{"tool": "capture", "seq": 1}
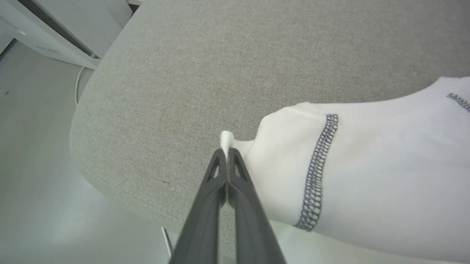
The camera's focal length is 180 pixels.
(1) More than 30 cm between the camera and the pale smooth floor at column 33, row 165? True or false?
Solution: true
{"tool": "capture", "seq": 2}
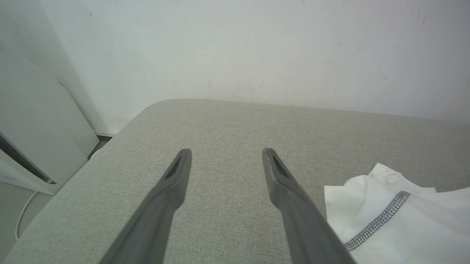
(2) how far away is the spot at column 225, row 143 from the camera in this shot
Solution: 32.6 cm
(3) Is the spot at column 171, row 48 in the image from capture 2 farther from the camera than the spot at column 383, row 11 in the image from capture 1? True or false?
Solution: true
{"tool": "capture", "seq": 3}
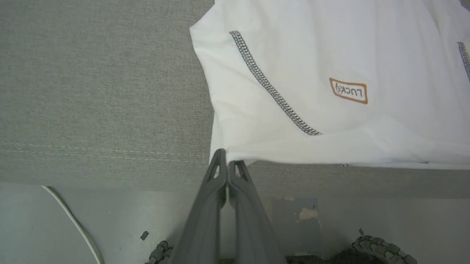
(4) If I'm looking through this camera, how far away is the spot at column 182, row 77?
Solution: 17.8 cm
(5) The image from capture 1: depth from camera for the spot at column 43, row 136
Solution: 67.0 cm
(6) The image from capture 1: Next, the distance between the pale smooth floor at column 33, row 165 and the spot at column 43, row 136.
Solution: 11.4 cm
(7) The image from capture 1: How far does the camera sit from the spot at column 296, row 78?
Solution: 17.1 cm
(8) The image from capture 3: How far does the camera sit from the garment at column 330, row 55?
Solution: 19.5 cm
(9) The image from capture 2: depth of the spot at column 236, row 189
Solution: 25.1 cm
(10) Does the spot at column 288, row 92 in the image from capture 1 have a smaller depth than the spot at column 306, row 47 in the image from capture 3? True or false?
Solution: true
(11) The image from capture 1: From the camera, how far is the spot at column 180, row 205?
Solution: 17.5 cm
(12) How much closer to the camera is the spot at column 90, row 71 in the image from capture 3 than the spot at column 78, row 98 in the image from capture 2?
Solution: 60.8 cm
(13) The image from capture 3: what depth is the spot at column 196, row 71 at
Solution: 17.9 cm
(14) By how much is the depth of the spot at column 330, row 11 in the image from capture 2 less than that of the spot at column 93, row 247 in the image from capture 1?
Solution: 7.2 cm
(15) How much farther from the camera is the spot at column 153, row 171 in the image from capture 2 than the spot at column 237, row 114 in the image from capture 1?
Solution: 11.5 cm
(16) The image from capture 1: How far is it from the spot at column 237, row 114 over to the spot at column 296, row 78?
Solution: 6.6 cm
